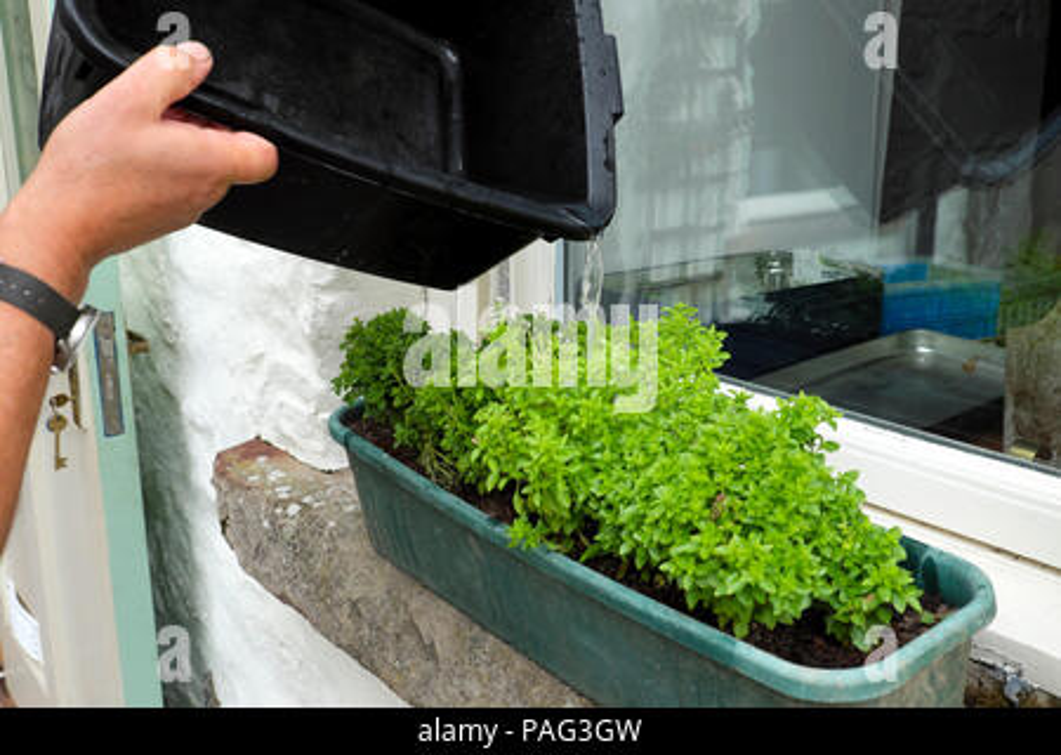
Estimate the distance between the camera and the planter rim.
About 1035 mm from the camera.

